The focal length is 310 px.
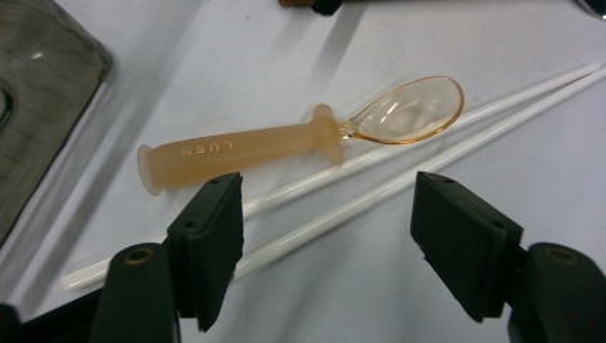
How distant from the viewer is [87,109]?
0.136 m

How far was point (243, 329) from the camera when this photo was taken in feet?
0.409

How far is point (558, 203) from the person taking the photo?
5.25 inches

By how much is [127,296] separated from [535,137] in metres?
0.162

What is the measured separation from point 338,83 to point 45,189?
134mm

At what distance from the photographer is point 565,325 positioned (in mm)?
48

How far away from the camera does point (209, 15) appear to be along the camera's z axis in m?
0.144

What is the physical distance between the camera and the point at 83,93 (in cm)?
13.0

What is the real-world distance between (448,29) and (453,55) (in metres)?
0.013

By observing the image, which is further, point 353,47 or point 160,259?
point 353,47

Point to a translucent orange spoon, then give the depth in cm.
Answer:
[286, 143], 12.8 cm

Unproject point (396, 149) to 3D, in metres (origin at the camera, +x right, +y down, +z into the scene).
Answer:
(0.041, -0.010, 0.136)

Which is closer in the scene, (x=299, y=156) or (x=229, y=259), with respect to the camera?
(x=229, y=259)

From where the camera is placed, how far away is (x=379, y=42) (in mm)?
142

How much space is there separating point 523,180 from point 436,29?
0.079 metres

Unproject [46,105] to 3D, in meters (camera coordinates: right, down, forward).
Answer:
(-0.096, -0.025, 0.115)

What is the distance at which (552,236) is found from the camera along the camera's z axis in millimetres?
131

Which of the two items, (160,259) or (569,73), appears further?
(569,73)
